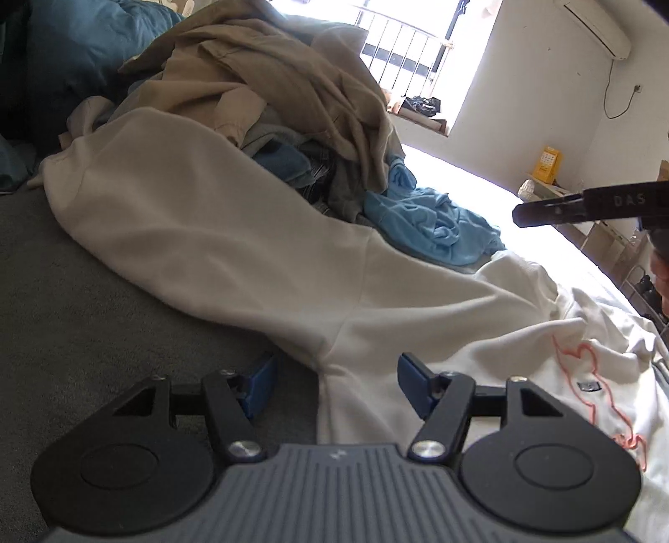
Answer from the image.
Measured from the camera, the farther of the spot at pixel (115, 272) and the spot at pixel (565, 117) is the spot at pixel (565, 117).
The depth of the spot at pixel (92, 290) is 154mm.
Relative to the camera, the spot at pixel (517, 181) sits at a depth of 2003mm.
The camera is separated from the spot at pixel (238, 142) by 233mm.
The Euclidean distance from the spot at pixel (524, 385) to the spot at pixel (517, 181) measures 2481mm.
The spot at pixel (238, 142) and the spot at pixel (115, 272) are 143mm apart.
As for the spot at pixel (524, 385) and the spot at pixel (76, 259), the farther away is the spot at pixel (76, 259).
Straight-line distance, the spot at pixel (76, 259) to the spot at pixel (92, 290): 41mm.
